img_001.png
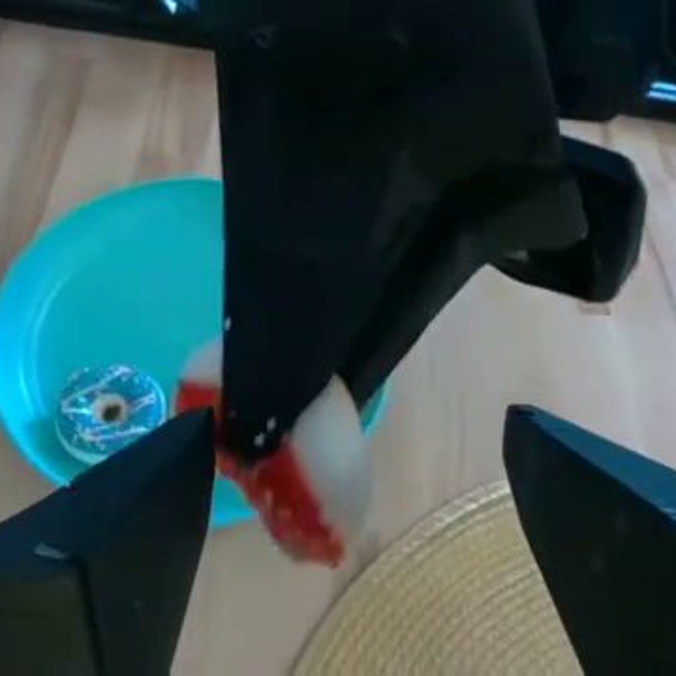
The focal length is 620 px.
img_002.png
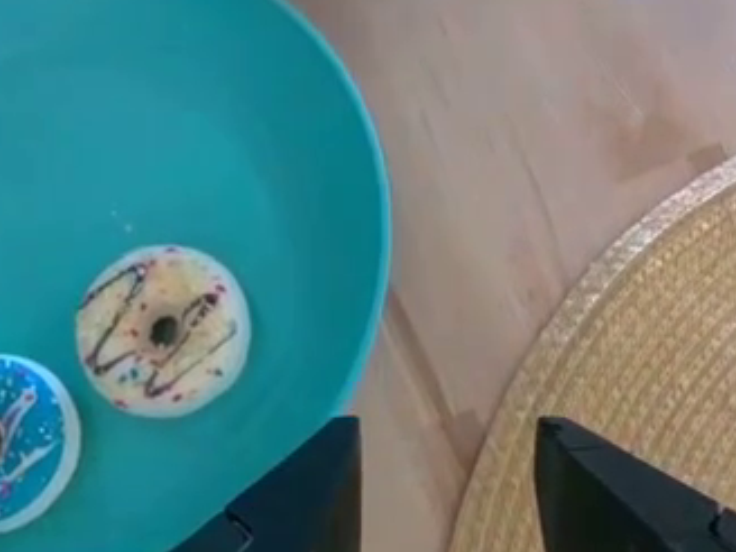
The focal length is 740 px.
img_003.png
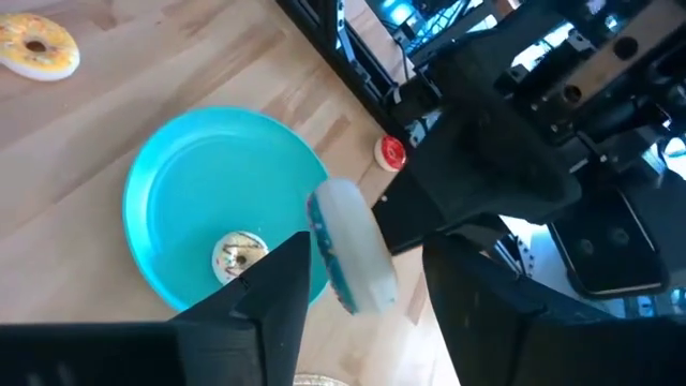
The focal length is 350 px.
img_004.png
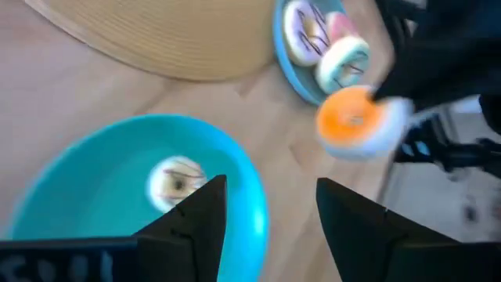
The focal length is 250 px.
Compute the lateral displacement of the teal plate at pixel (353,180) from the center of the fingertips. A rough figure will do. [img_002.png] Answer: left by 0.02 metres
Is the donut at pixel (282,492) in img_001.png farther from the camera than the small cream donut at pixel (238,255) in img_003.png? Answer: no
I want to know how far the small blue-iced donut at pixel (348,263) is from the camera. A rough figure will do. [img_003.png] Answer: 0.11 metres
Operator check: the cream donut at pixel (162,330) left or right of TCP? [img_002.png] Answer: left
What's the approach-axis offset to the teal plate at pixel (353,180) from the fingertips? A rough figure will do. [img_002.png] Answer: 0.12 metres
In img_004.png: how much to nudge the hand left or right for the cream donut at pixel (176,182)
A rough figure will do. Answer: left by 0.07 metres
